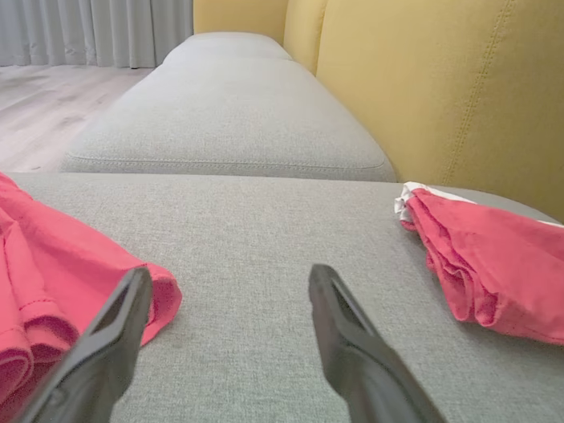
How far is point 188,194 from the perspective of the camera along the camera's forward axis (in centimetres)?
38.2

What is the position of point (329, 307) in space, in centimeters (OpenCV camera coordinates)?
(1.0, 2.1, 8.9)

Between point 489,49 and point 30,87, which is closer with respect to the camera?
point 489,49

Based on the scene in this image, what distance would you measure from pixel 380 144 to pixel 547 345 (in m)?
0.587

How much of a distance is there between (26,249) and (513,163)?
60.2cm

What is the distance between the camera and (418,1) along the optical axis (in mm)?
716

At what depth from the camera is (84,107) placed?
2.107 m

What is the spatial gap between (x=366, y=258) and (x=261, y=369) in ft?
0.453

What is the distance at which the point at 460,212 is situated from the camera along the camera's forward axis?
308mm

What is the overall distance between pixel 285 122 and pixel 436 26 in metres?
0.262

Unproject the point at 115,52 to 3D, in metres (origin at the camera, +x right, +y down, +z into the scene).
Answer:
(-1.410, -1.355, 3.312)

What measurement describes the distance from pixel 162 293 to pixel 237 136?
1.563 feet

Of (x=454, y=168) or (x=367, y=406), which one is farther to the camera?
(x=454, y=168)

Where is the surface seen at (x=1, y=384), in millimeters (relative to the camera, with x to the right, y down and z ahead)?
(-113, 69, 139)

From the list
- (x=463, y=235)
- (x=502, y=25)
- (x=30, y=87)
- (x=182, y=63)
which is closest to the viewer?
(x=463, y=235)

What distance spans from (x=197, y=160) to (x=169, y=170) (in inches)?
1.84

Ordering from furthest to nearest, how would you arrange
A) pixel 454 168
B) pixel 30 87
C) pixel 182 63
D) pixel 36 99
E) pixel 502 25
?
pixel 30 87 → pixel 36 99 → pixel 182 63 → pixel 454 168 → pixel 502 25

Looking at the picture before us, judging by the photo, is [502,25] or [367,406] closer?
[367,406]

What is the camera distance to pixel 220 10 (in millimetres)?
2543

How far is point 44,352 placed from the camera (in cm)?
16.2

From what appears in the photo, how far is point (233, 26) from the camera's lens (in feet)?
8.446

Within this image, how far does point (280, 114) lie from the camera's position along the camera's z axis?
753 mm

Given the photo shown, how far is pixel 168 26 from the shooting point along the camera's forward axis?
3286mm
